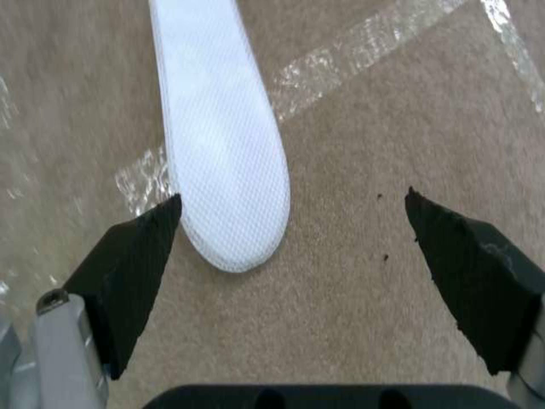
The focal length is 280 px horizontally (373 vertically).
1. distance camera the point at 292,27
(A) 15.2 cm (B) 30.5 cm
(B) 30.5 cm
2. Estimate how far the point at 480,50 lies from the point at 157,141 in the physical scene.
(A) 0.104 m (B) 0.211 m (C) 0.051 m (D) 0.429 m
(D) 0.429 m
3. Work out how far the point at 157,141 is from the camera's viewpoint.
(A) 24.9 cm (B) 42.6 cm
(A) 24.9 cm
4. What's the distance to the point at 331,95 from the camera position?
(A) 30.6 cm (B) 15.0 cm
(A) 30.6 cm
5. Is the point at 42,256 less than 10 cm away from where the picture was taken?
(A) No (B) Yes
(A) No
